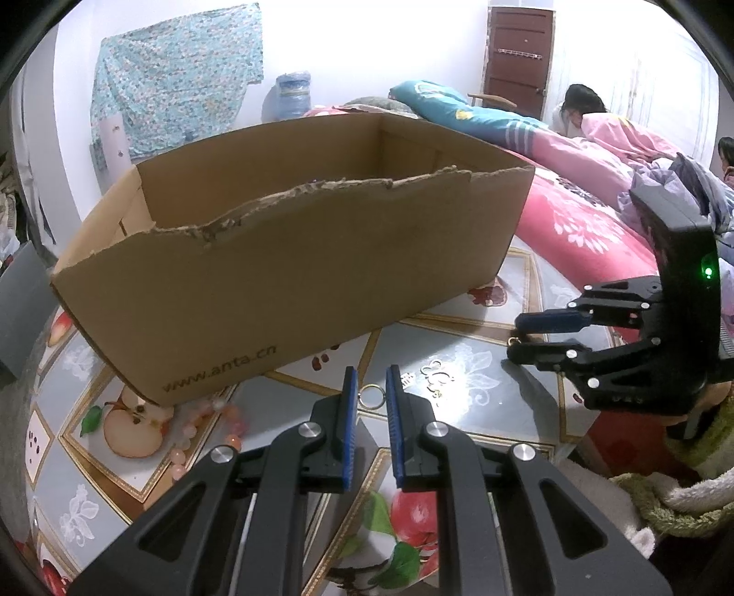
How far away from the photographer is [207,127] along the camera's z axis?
1.462 m

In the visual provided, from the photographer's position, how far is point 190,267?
94mm

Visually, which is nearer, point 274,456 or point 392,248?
point 274,456

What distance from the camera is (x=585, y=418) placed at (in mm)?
145

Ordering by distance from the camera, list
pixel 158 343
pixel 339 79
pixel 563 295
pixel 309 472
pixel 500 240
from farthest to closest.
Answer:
pixel 339 79 → pixel 563 295 → pixel 500 240 → pixel 158 343 → pixel 309 472

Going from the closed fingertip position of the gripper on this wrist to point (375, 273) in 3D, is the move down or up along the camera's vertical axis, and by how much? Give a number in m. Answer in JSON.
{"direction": "up", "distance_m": 0.054}

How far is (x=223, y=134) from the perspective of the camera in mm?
220

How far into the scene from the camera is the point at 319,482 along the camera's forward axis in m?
0.065

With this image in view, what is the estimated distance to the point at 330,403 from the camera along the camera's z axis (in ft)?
0.309

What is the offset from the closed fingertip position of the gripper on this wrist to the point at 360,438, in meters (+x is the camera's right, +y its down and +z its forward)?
(-0.004, 0.035, 0.011)

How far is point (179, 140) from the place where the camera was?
1398 mm

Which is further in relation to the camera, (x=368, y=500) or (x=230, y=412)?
(x=230, y=412)

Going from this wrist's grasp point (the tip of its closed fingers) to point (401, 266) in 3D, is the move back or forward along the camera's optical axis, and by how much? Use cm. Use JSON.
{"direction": "forward", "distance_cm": 3.1}

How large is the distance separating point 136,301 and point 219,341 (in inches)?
1.94

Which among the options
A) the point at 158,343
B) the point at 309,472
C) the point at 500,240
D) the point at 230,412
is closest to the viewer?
the point at 309,472

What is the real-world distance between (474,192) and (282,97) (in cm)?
205.0

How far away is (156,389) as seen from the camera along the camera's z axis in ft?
0.409

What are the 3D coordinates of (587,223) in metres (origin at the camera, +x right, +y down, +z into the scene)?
(0.304, -0.119, 0.289)

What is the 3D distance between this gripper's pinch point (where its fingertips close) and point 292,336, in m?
0.052

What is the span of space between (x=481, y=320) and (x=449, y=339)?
3.6cm

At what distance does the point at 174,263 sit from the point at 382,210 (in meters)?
0.093

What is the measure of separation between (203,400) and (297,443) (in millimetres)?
113

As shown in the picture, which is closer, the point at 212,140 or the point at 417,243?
the point at 417,243

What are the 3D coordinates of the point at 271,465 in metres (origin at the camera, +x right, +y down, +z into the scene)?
(-0.025, 0.041, 0.063)

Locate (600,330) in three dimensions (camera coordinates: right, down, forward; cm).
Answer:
(22.4, 2.0, 20.2)

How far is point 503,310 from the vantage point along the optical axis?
0.710ft

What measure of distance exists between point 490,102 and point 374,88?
37.17 inches
